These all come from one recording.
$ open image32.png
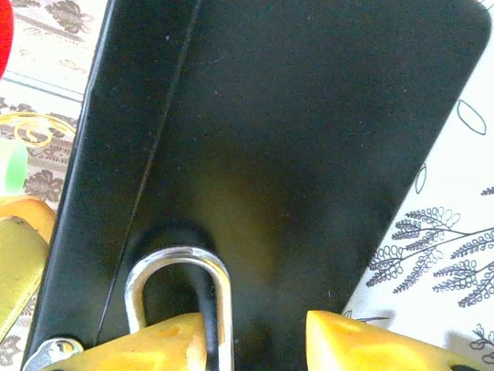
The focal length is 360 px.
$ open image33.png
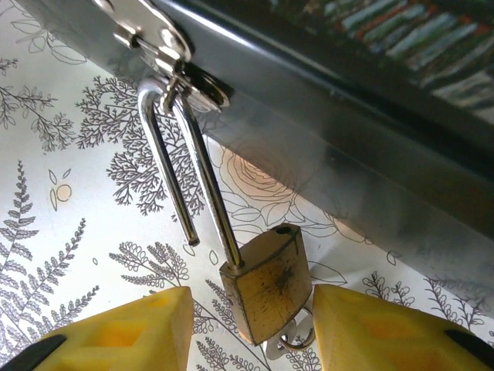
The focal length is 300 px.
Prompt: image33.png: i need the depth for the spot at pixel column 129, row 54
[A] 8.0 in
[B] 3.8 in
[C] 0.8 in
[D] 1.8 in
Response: [B] 3.8 in

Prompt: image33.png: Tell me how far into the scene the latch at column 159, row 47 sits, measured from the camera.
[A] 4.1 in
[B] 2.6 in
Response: [B] 2.6 in

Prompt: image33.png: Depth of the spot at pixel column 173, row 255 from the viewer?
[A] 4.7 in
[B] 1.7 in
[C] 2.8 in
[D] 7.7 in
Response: [A] 4.7 in

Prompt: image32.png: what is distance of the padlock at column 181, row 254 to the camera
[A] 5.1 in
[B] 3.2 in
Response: [B] 3.2 in

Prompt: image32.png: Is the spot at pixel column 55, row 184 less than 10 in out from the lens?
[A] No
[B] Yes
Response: [A] No

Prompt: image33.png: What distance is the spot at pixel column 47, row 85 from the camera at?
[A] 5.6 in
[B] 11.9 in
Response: [A] 5.6 in

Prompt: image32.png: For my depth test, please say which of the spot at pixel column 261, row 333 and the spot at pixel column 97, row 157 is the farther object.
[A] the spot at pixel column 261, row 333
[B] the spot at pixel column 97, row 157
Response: [A] the spot at pixel column 261, row 333

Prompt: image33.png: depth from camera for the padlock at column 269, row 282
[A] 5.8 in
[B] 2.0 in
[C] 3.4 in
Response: [C] 3.4 in

